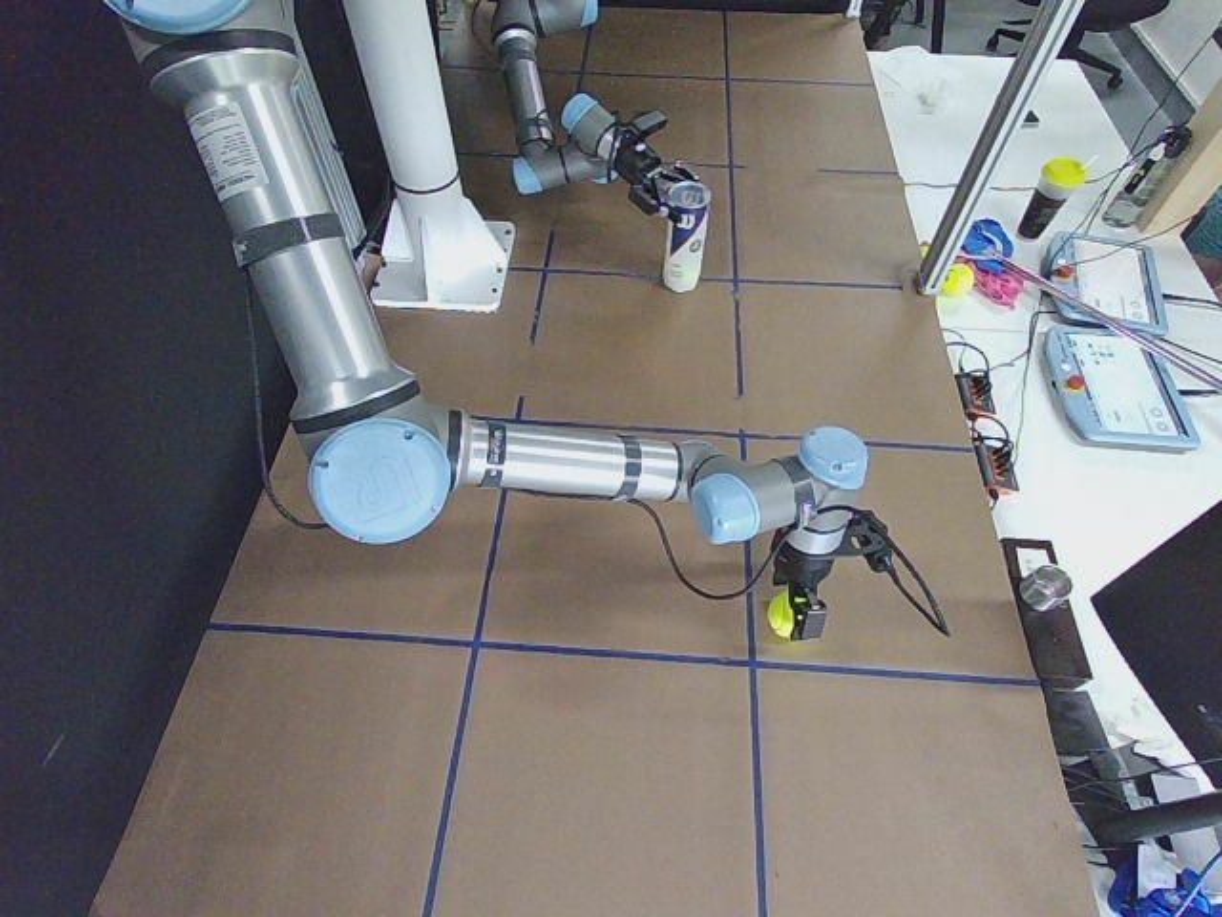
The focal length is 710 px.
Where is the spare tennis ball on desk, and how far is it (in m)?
(957, 279), 1.544 m
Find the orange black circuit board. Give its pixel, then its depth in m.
(974, 386), 1.380 m
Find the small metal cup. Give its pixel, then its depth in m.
(1047, 587), 1.084 m
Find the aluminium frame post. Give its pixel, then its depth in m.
(1045, 31), 1.021 m
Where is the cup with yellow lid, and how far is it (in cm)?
(1058, 176), 156.4 cm
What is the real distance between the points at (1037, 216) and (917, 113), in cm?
55.1
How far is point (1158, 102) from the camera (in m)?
3.464
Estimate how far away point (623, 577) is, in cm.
108.3
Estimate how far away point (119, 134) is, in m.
0.873
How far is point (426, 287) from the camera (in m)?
1.413
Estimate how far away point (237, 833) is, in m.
0.884
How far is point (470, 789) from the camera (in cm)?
91.3
